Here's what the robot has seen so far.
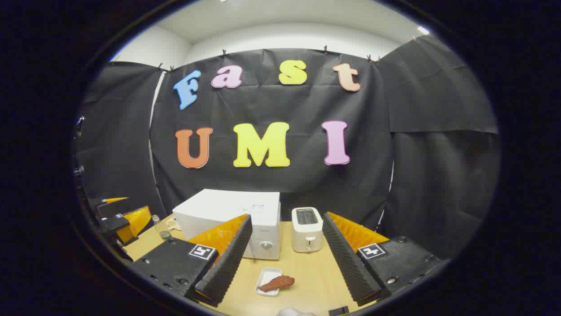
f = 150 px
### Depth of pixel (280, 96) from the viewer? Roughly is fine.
The depth is 86cm.

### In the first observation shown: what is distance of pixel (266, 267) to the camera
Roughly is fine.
Looks like 41cm.

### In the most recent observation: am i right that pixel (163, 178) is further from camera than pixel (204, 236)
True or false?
true

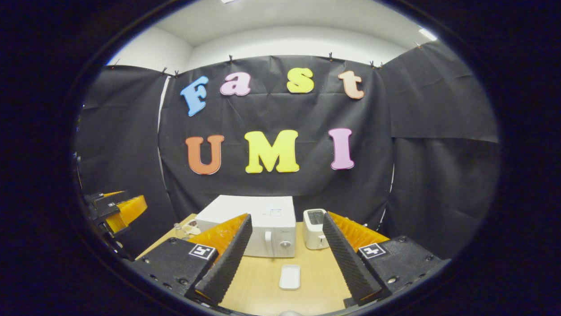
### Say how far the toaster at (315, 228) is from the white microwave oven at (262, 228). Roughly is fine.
Estimated: 24cm.

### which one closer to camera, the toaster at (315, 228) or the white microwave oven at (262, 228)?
The white microwave oven.

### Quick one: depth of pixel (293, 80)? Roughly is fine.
About 89cm.

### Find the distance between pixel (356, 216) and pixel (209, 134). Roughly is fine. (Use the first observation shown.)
I get 119cm.

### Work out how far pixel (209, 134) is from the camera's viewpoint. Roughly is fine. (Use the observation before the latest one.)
I'd estimate 84cm.

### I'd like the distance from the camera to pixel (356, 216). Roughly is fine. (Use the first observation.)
84cm, roughly.

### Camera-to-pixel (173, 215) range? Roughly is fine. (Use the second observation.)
Its depth is about 86cm.

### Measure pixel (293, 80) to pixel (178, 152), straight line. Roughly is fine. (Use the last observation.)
Estimated: 102cm.

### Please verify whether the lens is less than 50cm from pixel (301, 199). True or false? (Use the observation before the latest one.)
false

